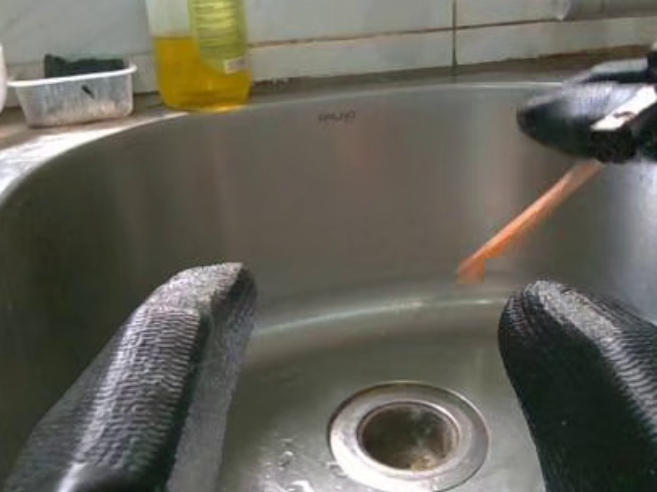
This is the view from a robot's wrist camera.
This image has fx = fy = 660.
> Please tell me the depth of the spot at pixel (8, 12) as seen from the camera.
A. 9 inches B. 4 inches C. 2 inches D. 19 inches
D
> Let me know the depth of the spot at pixel (539, 407).
A. 4 inches B. 2 inches C. 16 inches D. 8 inches
A
> Give me the depth of the spot at pixel (75, 175).
A. 9 inches B. 16 inches
B
> Please verify whether the lens is less than 10 inches from the spot at pixel (435, 262).
A. Yes B. No
B
> Tell me whether the spot at pixel (509, 466) is closer to the camera than the spot at pixel (41, 237).
A. No B. Yes
A
> how far away is the spot at pixel (275, 408) from the camera in this shot
A. 19 inches B. 33 inches
A
> In the actual world, the spot at pixel (509, 466) is how far from the spot at pixel (41, 237)?
A. 12 inches B. 25 inches
A
